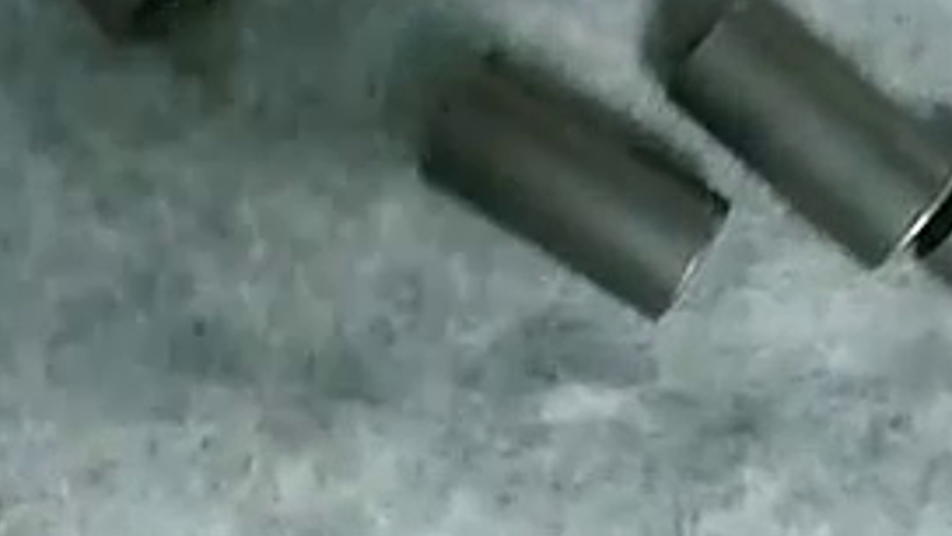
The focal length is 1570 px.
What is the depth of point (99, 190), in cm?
19.2
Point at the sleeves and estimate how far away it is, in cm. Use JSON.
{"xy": [572, 187], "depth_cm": 18.7}
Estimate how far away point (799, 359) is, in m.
0.199
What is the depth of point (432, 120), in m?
0.194
